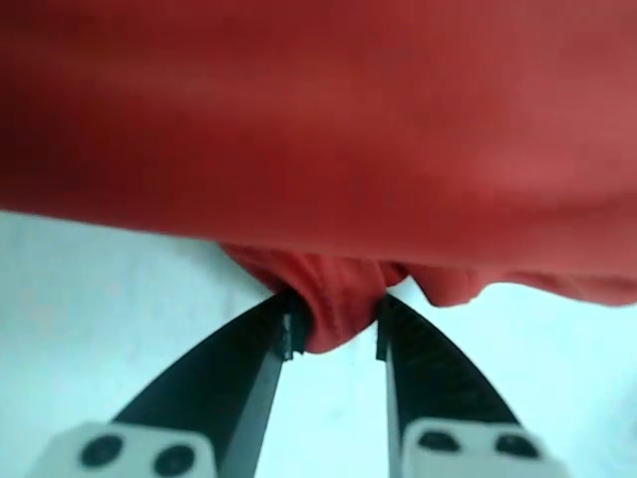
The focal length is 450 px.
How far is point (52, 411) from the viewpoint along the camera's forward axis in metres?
0.138

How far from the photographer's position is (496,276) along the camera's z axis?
0.374 ft

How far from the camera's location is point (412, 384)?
9.1cm

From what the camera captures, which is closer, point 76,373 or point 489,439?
point 489,439

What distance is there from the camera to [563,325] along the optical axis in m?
0.119

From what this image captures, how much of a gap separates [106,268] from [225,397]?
0.171ft

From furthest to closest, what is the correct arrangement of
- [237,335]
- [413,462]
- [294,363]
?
[294,363] → [237,335] → [413,462]

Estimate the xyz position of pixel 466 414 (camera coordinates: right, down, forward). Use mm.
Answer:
(25, 32, 83)

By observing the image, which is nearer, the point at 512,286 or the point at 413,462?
the point at 413,462

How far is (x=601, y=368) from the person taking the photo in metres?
0.124

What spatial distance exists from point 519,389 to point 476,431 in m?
0.059

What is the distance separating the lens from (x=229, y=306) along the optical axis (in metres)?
0.122

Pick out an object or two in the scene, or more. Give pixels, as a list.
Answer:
- red shirt (318, 119)

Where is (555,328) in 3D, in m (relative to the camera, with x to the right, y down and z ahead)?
(0.060, 0.024, 0.120)

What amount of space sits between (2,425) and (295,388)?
0.096 m

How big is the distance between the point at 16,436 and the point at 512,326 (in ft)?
0.515

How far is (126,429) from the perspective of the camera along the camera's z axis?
2.98 inches

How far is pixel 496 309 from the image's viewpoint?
119mm
